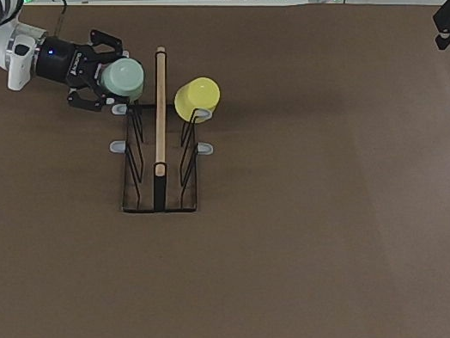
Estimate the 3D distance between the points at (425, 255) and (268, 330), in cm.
30.9
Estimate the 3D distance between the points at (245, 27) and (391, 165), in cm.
43.5
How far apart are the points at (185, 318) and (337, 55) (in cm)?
65.0
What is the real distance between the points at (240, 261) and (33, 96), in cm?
51.9
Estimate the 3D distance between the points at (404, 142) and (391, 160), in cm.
5.2
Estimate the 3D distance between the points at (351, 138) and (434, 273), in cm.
27.9
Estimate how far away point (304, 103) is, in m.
1.08
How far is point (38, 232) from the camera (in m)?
0.92
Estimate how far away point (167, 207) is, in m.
0.94
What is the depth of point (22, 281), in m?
0.86
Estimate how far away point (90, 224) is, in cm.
92.4
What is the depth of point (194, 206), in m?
0.94
